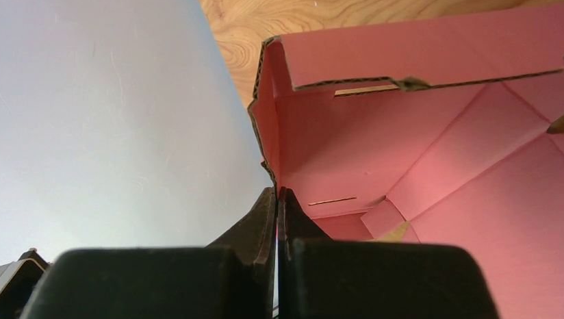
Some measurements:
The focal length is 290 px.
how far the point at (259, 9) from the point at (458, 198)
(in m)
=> 0.22 m
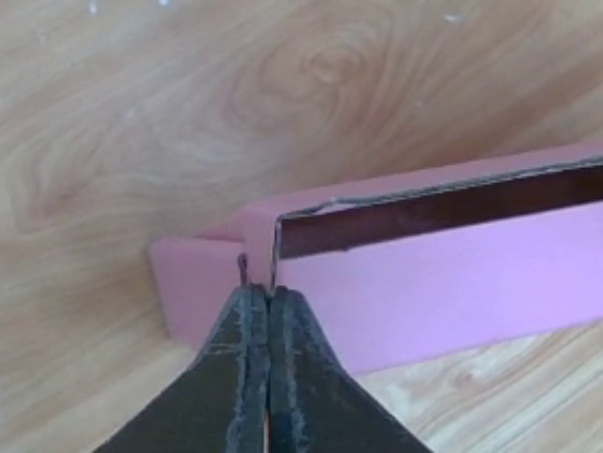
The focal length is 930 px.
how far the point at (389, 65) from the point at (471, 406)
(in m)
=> 0.10 m
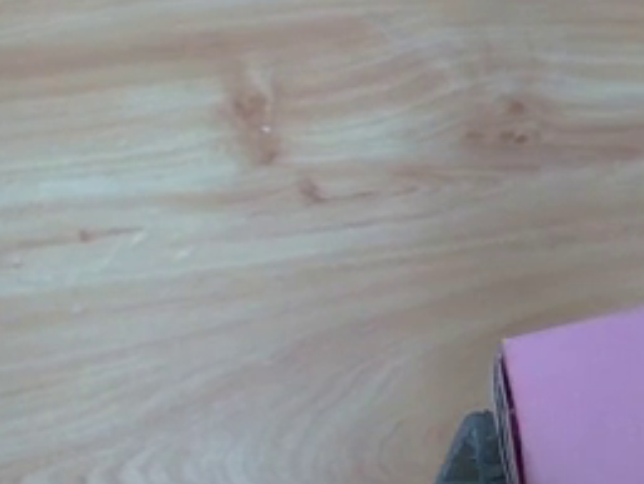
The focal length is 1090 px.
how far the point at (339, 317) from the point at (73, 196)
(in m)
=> 0.10 m
